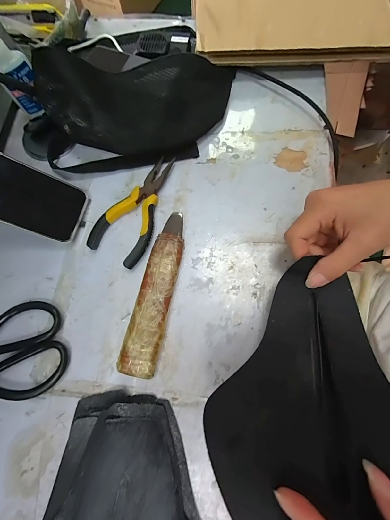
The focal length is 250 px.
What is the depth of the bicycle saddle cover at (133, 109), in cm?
32.8
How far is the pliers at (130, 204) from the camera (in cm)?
32.4
